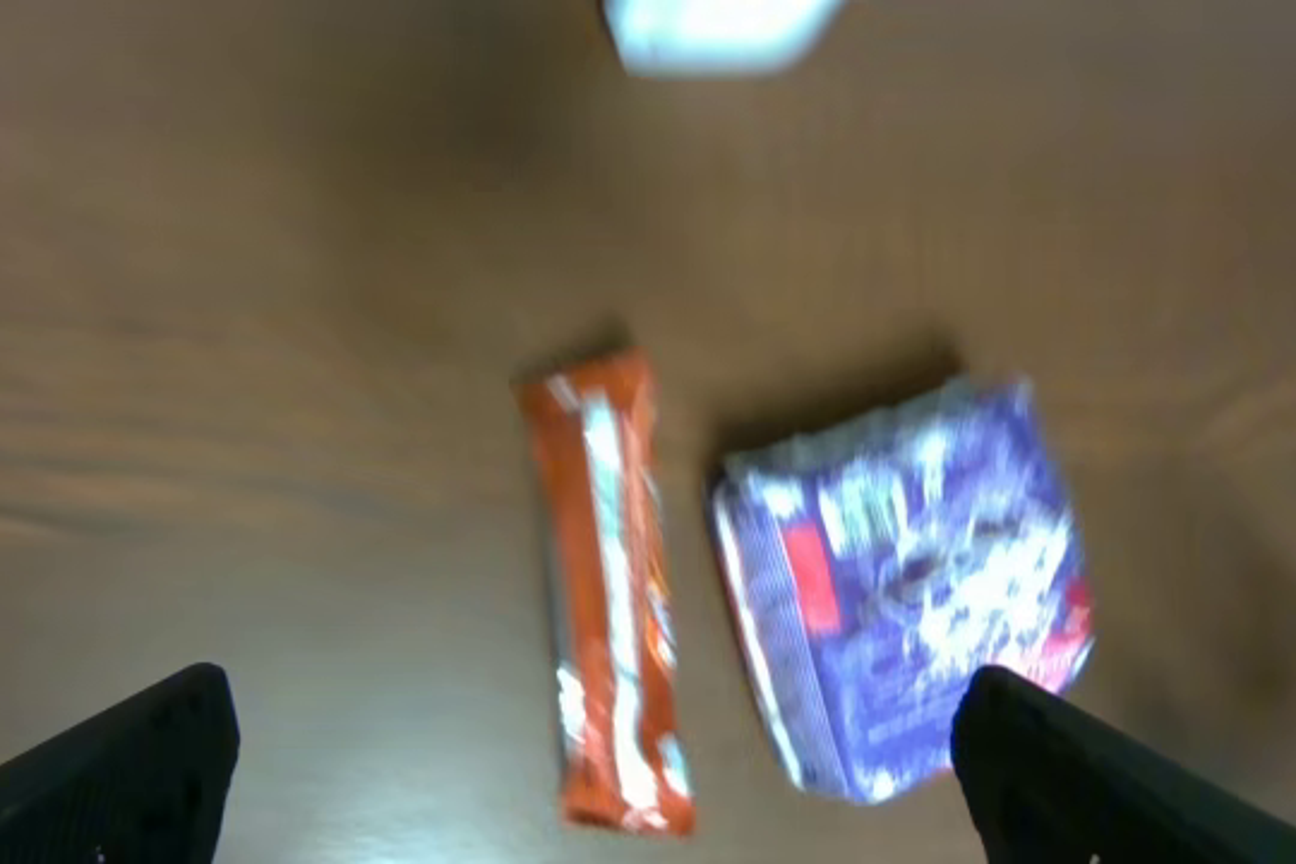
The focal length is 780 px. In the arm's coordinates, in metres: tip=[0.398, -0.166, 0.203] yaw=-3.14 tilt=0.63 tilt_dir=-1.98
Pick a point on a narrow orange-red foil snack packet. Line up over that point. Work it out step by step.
Narrow orange-red foil snack packet: at (589, 406)
Where the gripper would land: (432, 581)
Gap right in the picture: about 0.052 m
Gap up in the picture: about 0.066 m
Picture right, in the arm's axes = (cos(yaw), sin(yaw)) = (cos(-3.14), sin(-3.14)) = (-1.000, -0.002)
Picture up, in the arm's axes = (-sin(yaw), cos(yaw)) = (0.002, -1.000)
Move = gap right * picture right + gap up * picture up = 0.052 * (-1.000, -0.002) + 0.066 * (0.002, -1.000) = (-0.052, -0.066) m
Target = tip + move = (0.398, -0.166) + (-0.052, -0.066) = (0.346, -0.232) m
Length of the move = sqrt((-0.052)^2 + (-0.066)^2) = 0.084 m
Lined up before the move (within 0.02 m)? 0.084 >= 0.02, so no
